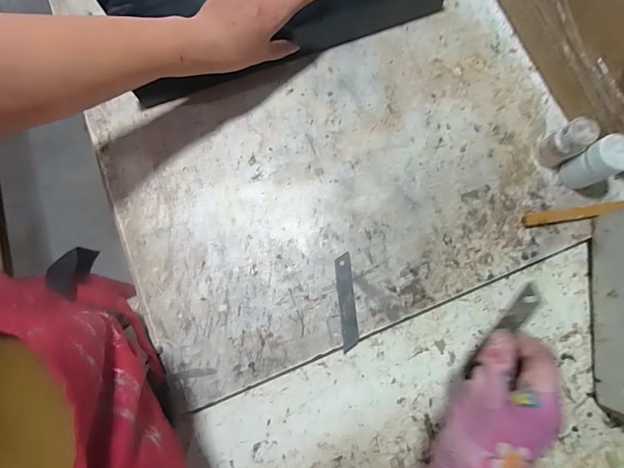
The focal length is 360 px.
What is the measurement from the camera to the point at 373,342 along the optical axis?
40.0 centimetres

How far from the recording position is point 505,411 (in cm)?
24.0

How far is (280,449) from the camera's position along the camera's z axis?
14.87 inches

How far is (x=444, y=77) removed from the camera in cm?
45.0

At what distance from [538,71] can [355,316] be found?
38.2cm

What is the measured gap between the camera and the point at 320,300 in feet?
1.293

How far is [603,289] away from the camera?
0.385 metres

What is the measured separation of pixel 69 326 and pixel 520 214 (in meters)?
0.436

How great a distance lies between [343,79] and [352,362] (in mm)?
338

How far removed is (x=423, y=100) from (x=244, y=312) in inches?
12.99

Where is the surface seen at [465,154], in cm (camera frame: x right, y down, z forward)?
(18.2, -9.4, 42.9)

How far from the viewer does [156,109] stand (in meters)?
0.445

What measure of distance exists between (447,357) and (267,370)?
0.198 metres

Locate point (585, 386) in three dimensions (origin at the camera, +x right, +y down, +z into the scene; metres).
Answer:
(0.298, 0.166, 0.393)

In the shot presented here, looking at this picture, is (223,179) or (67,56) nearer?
(67,56)

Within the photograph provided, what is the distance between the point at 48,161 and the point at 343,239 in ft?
5.415

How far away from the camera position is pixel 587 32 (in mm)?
384

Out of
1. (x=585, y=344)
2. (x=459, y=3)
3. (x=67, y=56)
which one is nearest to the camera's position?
(x=67, y=56)

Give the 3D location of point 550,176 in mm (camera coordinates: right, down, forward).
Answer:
(279, -67, 423)

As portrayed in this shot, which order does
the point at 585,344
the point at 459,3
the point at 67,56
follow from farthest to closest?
the point at 459,3 → the point at 585,344 → the point at 67,56

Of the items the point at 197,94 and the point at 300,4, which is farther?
the point at 197,94

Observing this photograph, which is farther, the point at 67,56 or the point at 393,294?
the point at 393,294

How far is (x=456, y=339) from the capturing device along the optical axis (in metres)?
0.402
